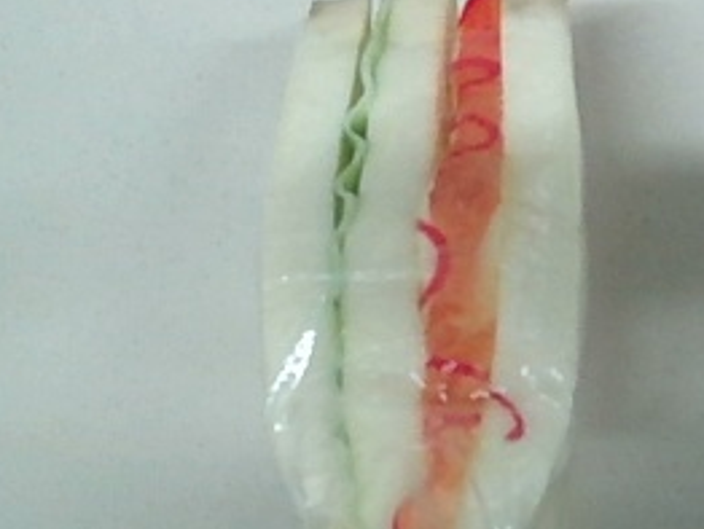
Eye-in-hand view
- point <227, 44> or point <310, 433> in front: Point <310, 433>.
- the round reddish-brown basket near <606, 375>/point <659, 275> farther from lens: Not in frame.
- sandwich in frame: Yes.
